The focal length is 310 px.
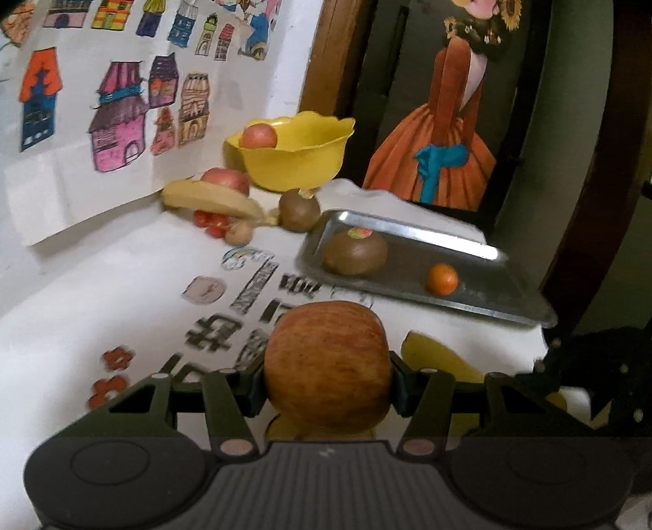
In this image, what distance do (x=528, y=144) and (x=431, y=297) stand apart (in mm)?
1577

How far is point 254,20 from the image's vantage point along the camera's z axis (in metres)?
0.405

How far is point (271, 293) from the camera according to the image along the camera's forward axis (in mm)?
268

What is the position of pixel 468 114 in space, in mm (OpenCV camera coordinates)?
(517, -556, 958)

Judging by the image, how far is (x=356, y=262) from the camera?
0.938 feet

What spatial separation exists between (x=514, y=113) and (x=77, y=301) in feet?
4.813

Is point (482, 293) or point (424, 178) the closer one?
point (482, 293)

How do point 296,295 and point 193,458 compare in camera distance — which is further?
point 296,295

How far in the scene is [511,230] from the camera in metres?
1.415

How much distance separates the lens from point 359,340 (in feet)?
0.389

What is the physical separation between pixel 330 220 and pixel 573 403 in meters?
0.375

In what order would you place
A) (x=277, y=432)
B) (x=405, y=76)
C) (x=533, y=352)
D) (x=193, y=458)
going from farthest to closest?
(x=405, y=76)
(x=533, y=352)
(x=277, y=432)
(x=193, y=458)

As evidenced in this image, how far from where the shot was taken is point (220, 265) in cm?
28.7

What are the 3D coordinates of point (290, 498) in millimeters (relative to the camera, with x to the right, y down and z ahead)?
(-6, 39, 41)

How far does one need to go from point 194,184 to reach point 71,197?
5.60 inches

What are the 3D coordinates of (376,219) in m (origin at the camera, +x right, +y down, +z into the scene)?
(0.074, -0.067, 0.452)

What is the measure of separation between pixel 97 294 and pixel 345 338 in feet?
0.695

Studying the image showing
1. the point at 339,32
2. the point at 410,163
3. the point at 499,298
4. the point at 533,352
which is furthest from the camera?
the point at 410,163

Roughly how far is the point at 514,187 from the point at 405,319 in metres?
1.597

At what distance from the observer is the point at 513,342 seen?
0.277m

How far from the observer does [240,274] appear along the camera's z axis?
0.923 ft

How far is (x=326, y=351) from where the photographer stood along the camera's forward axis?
0.115 metres

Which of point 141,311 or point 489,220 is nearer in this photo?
point 141,311
